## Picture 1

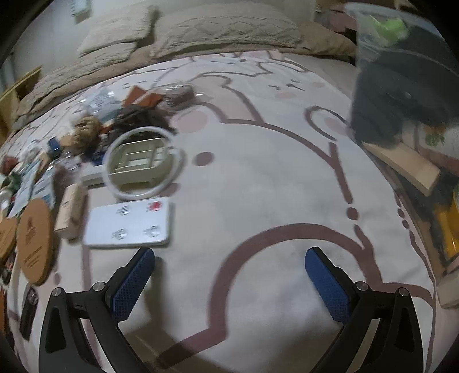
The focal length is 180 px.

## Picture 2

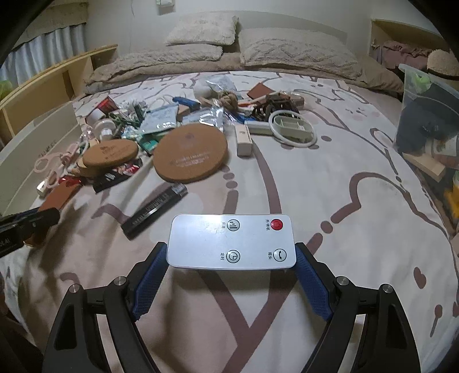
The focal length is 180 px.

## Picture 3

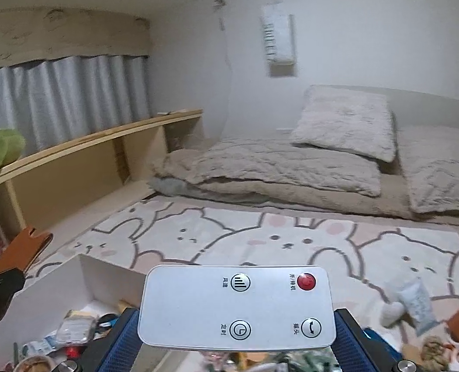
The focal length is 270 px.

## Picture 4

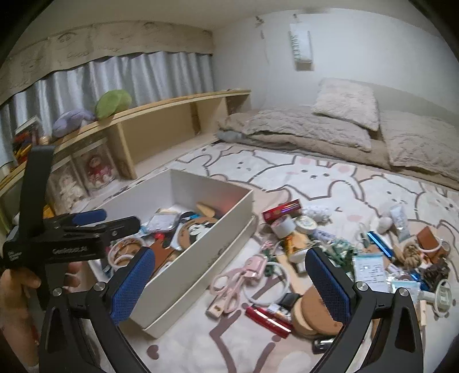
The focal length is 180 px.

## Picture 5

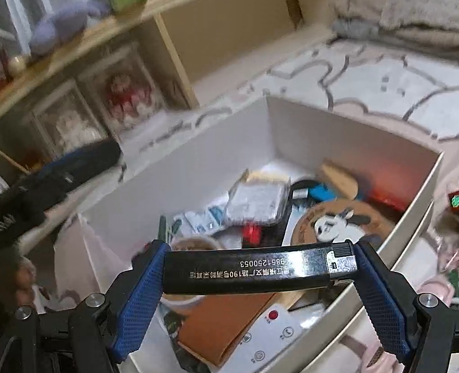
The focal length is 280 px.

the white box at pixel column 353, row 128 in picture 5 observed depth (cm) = 28.8
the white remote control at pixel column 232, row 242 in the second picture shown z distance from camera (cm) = 11.1
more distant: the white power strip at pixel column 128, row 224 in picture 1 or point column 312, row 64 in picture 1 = point column 312, row 64 in picture 1
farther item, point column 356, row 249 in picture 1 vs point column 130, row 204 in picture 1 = point column 130, row 204 in picture 1
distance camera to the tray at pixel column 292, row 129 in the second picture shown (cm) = 23.7
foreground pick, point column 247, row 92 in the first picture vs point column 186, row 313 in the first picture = point column 186, row 313 in the first picture
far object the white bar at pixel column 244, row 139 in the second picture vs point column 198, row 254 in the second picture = white bar at pixel column 244, row 139 in the second picture
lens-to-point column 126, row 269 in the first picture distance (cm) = 7.9
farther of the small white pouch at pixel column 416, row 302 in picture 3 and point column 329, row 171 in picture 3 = point column 329, row 171 in picture 3
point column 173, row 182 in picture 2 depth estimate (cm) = 19.5
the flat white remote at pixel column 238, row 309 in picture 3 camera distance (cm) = 9.9
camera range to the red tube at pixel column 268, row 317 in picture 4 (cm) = 22.1
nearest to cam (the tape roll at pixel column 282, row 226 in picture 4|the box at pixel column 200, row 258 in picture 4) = box
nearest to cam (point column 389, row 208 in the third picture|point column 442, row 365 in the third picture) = point column 442, row 365 in the third picture
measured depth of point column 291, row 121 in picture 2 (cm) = 26.7
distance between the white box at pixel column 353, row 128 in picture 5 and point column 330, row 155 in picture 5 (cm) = 6.5
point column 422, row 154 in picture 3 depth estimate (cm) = 78.6
